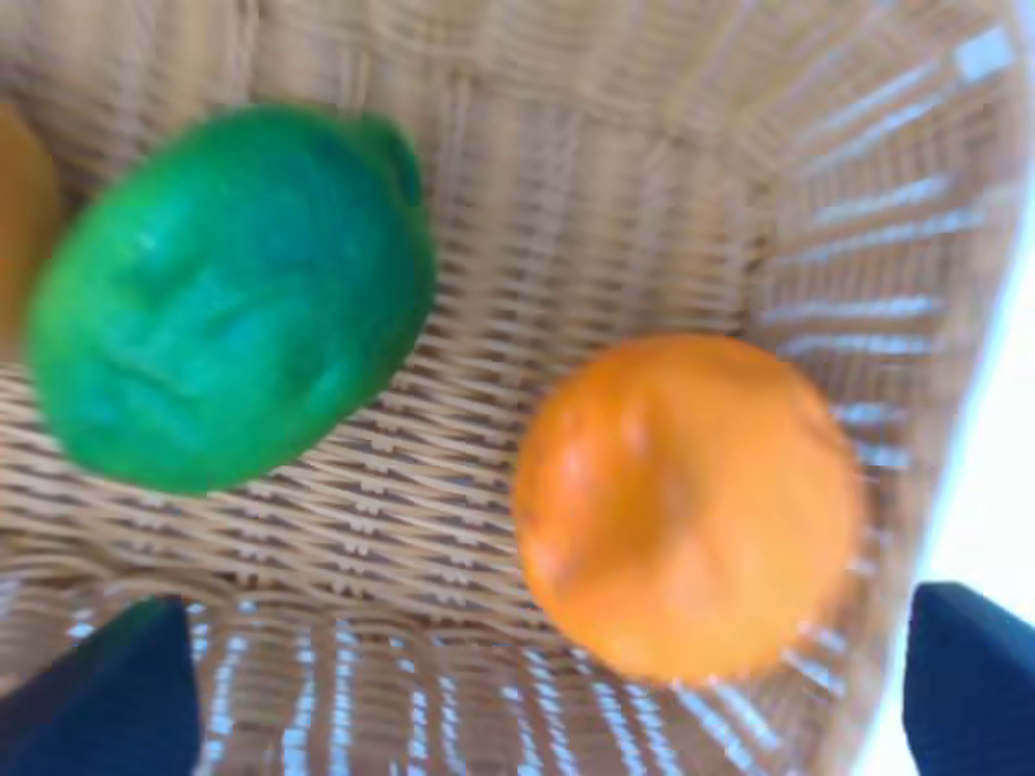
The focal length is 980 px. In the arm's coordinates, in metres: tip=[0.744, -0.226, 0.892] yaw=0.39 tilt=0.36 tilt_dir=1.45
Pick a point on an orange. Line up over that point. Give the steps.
Orange: at (688, 485)
Spot straight below the gripper: (417, 462)
Error right in the picture ≈ 0.047 m
Error up in the picture ≈ 0.004 m
Picture right, in the arm's axes = (cos(yaw), sin(yaw)) = (cos(0.39), sin(0.39)) = (0.925, 0.380)
Picture up, in the arm's axes = (-sin(yaw), cos(yaw)) = (-0.380, 0.925)
Move = error right × picture right + error up × picture up = 0.047 × (0.925, 0.380) + 0.004 × (-0.380, 0.925) = (0.042, 0.022) m
New position = tip + move = (0.744, -0.226) + (0.042, 0.022) = (0.786, -0.204) m
Length of the move = √(0.042² + 0.022²) = 0.047 m
Lined up before moving (within 0.02 m)? 0.047 ≥ 0.02, so no
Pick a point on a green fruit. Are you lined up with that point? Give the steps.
Green fruit: at (238, 295)
Spot straight below the gripper: (417, 462)
Error right in the picture ≈ -0.039 m
Error up in the picture ≈ 0.042 m
Picture right, in the arm's axes = (cos(yaw), sin(yaw)) = (cos(0.39), sin(0.39)) = (0.925, 0.380)
Picture up, in the arm's axes = (-sin(yaw), cos(yaw)) = (-0.380, 0.925)
Move = error right × picture right + error up × picture up = -0.039 × (0.925, 0.380) + 0.042 × (-0.380, 0.925) = (-0.052, 0.024) m
New position = tip + move = (0.744, -0.226) + (-0.052, 0.024) = (0.692, -0.202) m
Length of the move = √((-0.052)² + 0.024²) = 0.057 m
Lined up (within 0.02 m)? 0.057 ≥ 0.02, so no
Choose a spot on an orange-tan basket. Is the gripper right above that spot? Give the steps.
Orange-tan basket: at (793, 177)
Spot straight below the gripper: (417, 462)
Error right in the picture ≈ 0.093 m
Error up in the picture ≈ 0.073 m
Picture right, in the arm's axes = (cos(yaw), sin(yaw)) = (cos(0.39), sin(0.39)) = (0.925, 0.380)
Picture up, in the arm's axes = (-sin(yaw), cos(yaw)) = (-0.380, 0.925)
Move = error right × picture right + error up × picture up = 0.093 × (0.925, 0.380) + 0.073 × (-0.380, 0.925) = (0.058, 0.103) m
New position = tip + move = (0.744, -0.226) + (0.058, 0.103) = (0.802, -0.123) m
Length of the move = √(0.058² + 0.103²) = 0.118 m
Lined up (within 0.02 m)? 0.118 ≥ 0.02, so no
